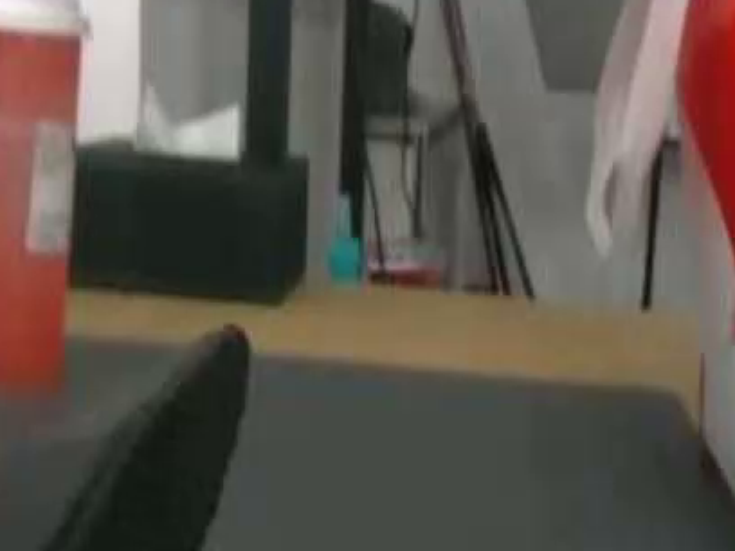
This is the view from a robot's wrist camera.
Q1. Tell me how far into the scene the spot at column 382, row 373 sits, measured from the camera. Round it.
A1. approx. 66 centimeters

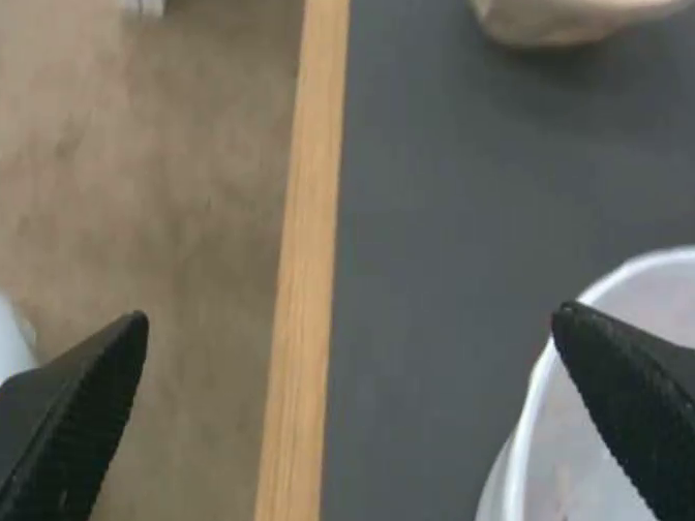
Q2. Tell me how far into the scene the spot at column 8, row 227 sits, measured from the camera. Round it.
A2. approx. 111 centimeters

